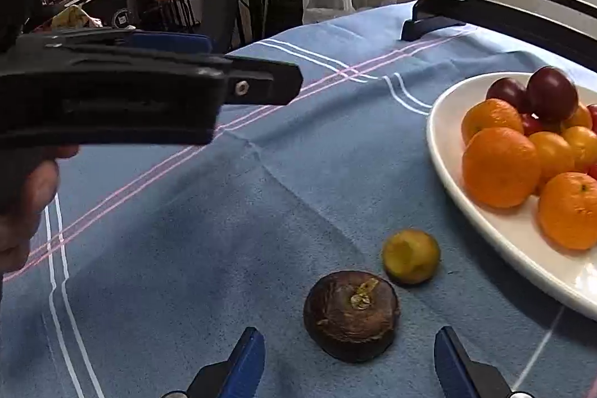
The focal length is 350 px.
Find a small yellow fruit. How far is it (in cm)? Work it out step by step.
Position in the image: (411, 257)
Edges: (383, 267), (439, 247)
Size in pixels = sqrt((439 - 383)^2 + (267 - 247)^2) = 59 px
Physical size: about 2.8 cm
Distance = focal length * physical size / size in pixels = 350 * 2.8 / 59 = 16.6 cm
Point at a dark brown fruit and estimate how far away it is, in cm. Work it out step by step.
Position in the image: (352, 316)
Edges: (303, 308), (398, 324)
Size in pixels = sqrt((398 - 303)^2 + (324 - 308)^2) = 96 px
Physical size: about 4.0 cm
Distance = focal length * physical size / size in pixels = 350 * 4.0 / 96 = 14.6 cm
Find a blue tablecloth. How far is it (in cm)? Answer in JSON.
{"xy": [214, 257], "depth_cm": 18.6}
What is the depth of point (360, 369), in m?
0.14
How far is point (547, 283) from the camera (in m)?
0.13
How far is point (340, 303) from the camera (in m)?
0.14
